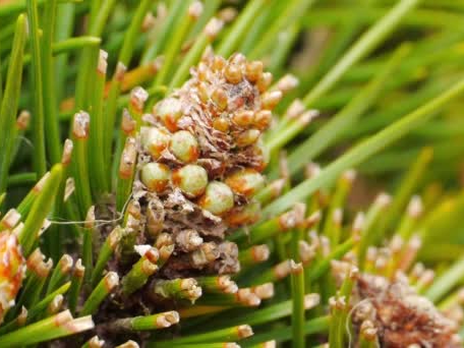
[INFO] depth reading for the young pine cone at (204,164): 12.9 cm
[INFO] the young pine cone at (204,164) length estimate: 2.6 cm
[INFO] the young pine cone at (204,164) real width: 1.4 cm
